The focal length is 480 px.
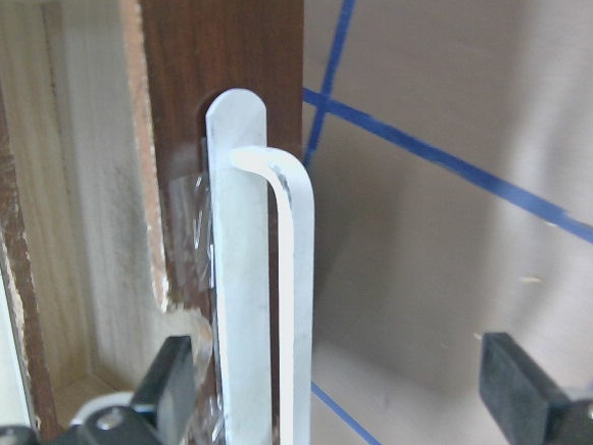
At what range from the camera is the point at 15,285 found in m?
0.25

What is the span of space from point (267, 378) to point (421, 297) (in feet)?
0.49

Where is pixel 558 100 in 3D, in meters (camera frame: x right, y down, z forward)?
(0.132, -0.062, 0.239)

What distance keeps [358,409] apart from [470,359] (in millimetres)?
122

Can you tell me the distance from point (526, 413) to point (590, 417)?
2.1 cm

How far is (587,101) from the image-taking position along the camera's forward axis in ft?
0.76

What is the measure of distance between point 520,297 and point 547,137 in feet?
0.31

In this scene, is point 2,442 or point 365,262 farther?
point 365,262

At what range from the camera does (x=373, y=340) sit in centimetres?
36.3

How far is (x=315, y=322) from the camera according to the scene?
40.1cm

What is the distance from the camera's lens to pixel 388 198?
323 mm

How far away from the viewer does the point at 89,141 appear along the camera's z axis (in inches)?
12.92

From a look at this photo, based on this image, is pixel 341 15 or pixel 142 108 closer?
pixel 142 108

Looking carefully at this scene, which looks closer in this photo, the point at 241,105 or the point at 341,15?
the point at 241,105

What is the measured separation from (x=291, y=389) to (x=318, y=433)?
10.90 inches

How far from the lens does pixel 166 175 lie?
0.16m

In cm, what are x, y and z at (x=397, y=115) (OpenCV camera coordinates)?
(6.4, -6.8, 30.4)

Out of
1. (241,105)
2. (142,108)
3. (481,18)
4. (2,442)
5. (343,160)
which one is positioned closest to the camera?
(2,442)

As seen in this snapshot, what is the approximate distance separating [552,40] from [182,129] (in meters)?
0.19

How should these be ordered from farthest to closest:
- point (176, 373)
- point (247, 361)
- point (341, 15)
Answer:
1. point (341, 15)
2. point (247, 361)
3. point (176, 373)

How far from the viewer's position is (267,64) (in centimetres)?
18.0

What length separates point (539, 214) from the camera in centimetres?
25.9

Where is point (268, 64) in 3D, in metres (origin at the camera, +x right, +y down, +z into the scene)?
(-0.010, -0.060, 0.180)
